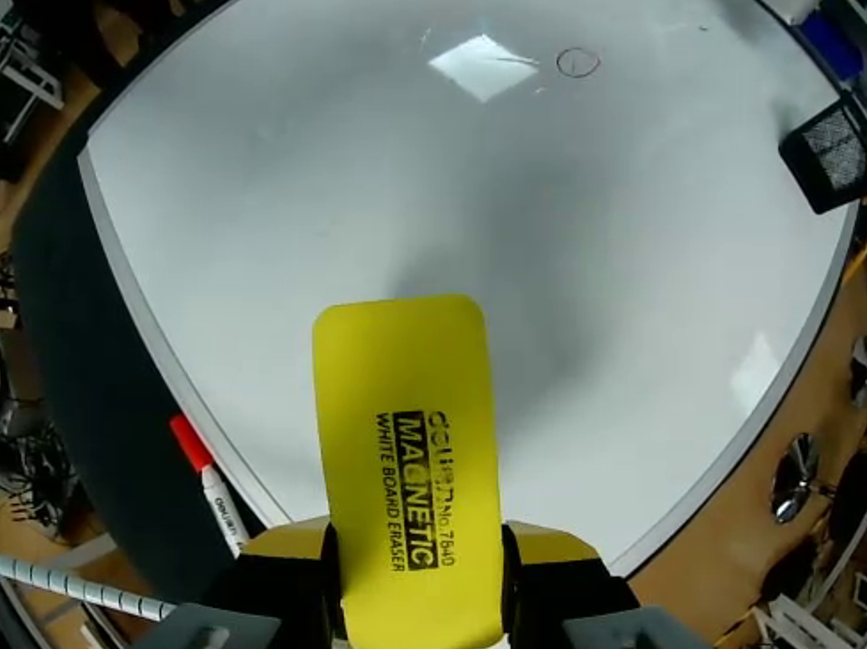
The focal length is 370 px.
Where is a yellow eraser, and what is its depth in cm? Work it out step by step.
Location: (401, 367)
Edge pixels: (326, 484), (494, 470)
Apparent size = √((494 - 326)² + (484 - 470)²) = 169 px
Physical size ≈ 4.5 cm
Distance from the camera = focal length · physical size / apparent size = 370 · 4.5 / 169 = 9.9 cm
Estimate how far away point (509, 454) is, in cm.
18.6
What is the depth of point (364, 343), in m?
0.100
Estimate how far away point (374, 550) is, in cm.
9.2
